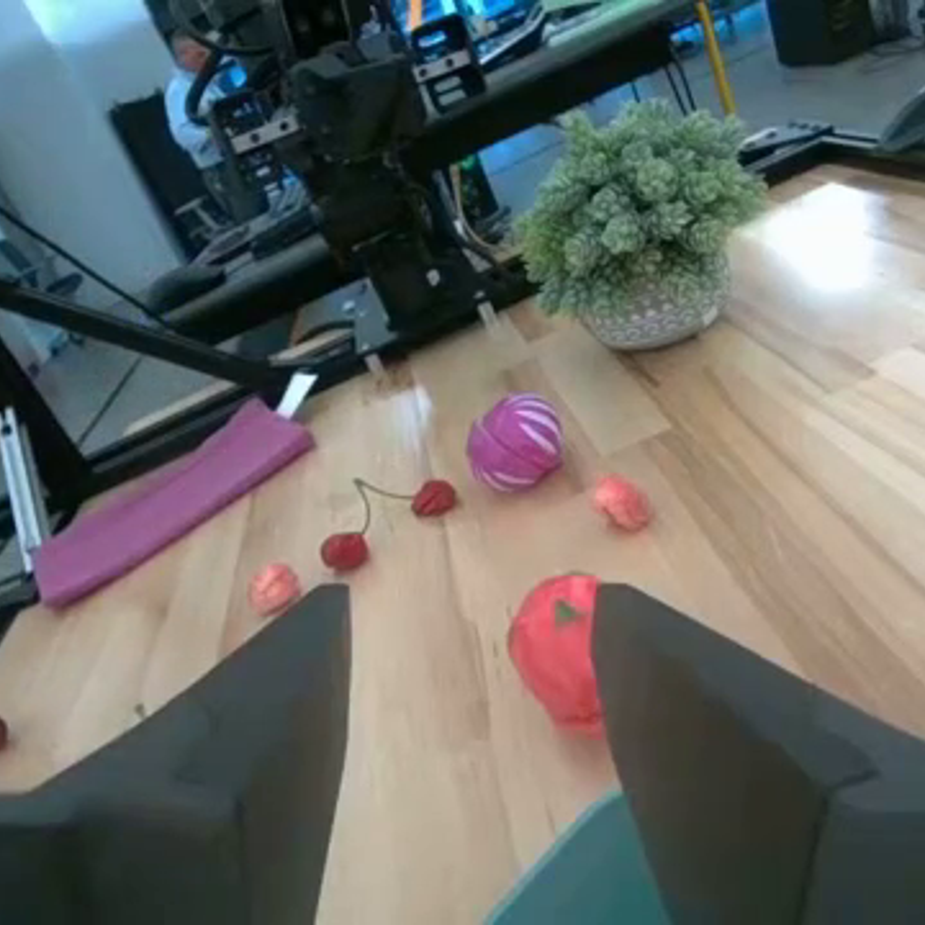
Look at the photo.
Q1. Where does the purple striped ball at [510, 435] sit, left or right, with respect to the gripper?
A1. Right.

Q2. remaining TCP advance to the purple striped ball at [510, 435]?
A2. 32.7cm.

